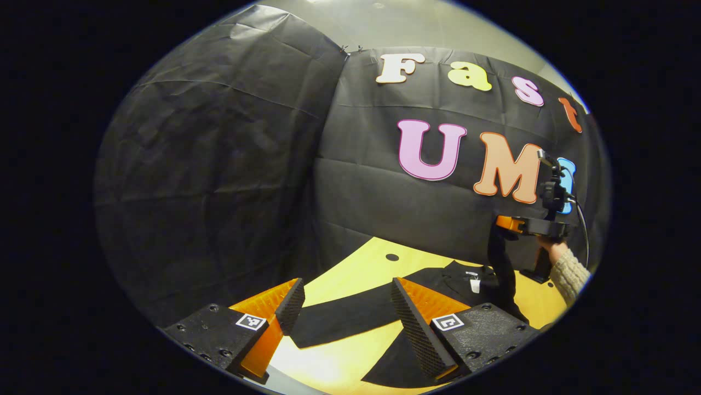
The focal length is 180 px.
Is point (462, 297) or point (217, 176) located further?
point (217, 176)

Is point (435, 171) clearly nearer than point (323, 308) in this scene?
No

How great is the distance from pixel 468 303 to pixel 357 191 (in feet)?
2.322

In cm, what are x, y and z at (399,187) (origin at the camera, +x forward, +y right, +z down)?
(75.1, 22.0, -6.4)

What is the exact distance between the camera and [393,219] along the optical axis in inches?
30.44

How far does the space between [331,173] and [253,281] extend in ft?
2.311

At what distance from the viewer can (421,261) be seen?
579 mm

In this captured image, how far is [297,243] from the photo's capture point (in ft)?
2.748

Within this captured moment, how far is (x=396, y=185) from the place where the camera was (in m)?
0.756

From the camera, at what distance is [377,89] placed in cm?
75.4

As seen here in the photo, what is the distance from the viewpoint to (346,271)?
0.482 m

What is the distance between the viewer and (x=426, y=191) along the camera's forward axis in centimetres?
69.3

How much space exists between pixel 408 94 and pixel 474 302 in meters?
0.992

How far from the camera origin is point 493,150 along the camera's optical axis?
0.507m

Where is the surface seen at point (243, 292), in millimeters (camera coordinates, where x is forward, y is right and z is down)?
(514, -438, 430)

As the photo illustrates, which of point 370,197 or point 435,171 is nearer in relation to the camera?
point 435,171

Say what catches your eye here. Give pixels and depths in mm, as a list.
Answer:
- black garment (438, 280): 435 mm
- yellow bench (350, 269): 496 mm

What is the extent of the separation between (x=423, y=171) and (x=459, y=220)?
0.287m
